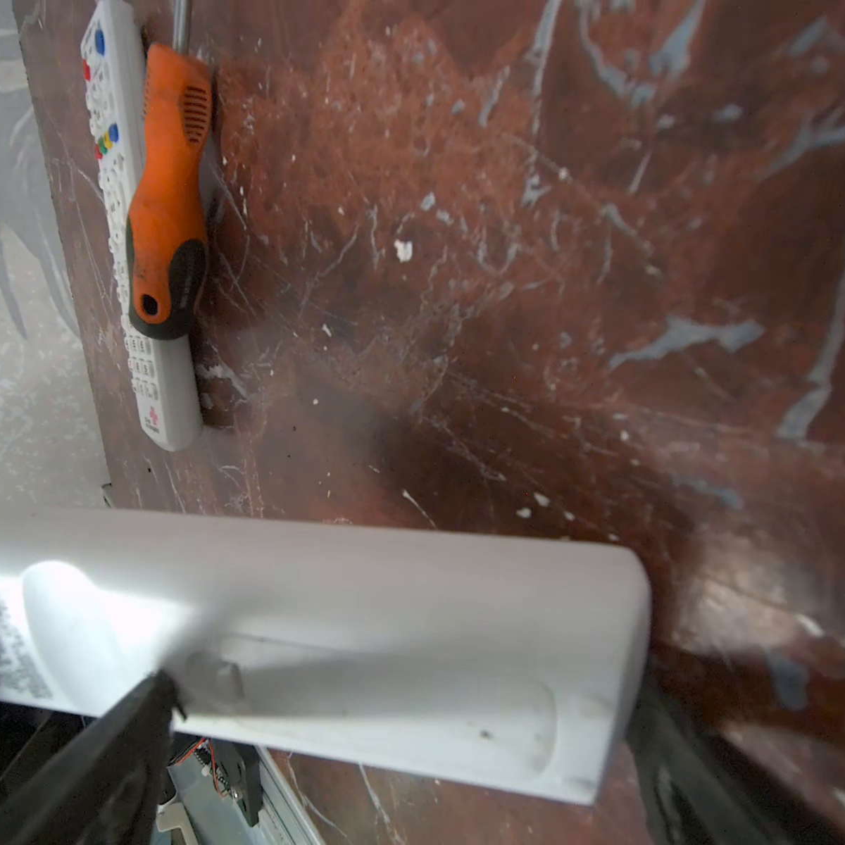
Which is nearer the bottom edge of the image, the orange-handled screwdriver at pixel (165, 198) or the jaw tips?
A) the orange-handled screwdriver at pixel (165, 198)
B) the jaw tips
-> B)
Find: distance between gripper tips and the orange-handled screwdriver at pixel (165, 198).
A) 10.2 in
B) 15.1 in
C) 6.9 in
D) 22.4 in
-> C)
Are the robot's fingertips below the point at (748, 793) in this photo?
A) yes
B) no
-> B)
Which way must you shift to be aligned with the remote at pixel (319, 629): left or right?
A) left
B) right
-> A)
